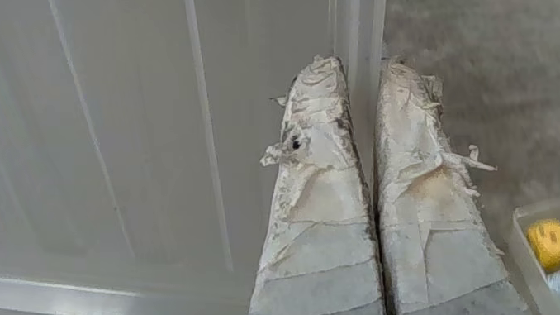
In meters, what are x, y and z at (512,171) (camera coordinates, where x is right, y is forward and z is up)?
(0.347, 0.779, -0.021)

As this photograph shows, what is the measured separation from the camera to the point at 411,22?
0.957 m

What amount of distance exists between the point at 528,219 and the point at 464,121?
0.208m

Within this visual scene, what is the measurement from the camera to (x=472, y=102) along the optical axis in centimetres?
85.1

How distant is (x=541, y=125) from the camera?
81.5cm

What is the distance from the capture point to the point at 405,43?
36.74 inches

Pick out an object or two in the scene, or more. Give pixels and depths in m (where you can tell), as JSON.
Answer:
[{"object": "clear box", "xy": [530, 272]}, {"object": "flat ribbed clear lid", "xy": [71, 56]}, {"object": "yellow die", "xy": [551, 243], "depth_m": 0.660}]

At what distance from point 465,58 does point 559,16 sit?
21.5 centimetres

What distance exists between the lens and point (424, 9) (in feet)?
3.193

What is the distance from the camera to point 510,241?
2.322 ft

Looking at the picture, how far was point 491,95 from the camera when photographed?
85.3 centimetres

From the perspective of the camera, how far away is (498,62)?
0.890 meters

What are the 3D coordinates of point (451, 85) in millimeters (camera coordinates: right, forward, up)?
(288, 872, 121)
